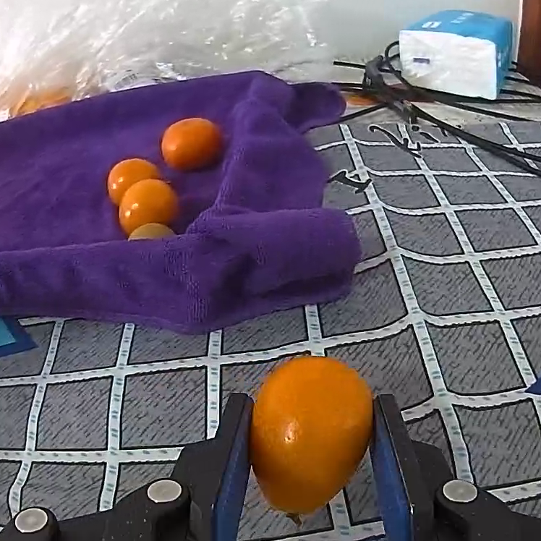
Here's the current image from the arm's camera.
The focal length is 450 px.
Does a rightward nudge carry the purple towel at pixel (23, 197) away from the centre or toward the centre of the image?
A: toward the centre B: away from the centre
A
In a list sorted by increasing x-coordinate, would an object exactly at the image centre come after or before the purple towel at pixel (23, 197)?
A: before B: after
B
